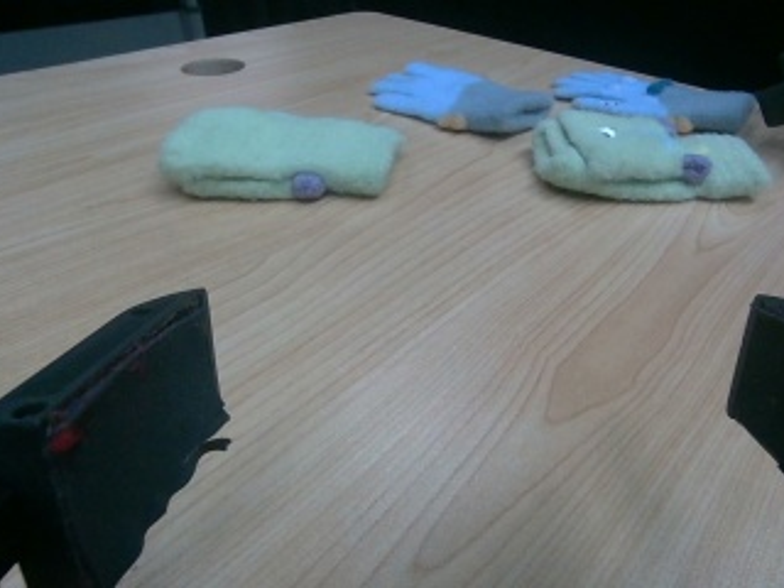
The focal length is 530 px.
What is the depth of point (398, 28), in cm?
55.3
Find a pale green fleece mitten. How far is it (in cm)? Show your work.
Location: (608, 155)
Opposite edges: (531, 146), (767, 174)
Size in pixels = √((767 − 531)² + (174 − 146)²) = 238 px
Actual size ≈ 12.1 cm
Distance from the camera = focal length × actual size ÷ size in pixels = 530 × 12.1 ÷ 238 = 26.9 cm
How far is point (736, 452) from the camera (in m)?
0.15
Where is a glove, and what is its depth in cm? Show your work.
Location: (704, 111)
Opposite edges: (553, 88), (747, 117)
Size in pixels = √((747 − 553)² + (117 − 88)²) = 196 px
Actual size ≈ 12.9 cm
Distance from the camera = focal length × actual size ÷ size in pixels = 530 × 12.9 ÷ 196 = 34.9 cm
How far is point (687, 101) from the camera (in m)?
0.35
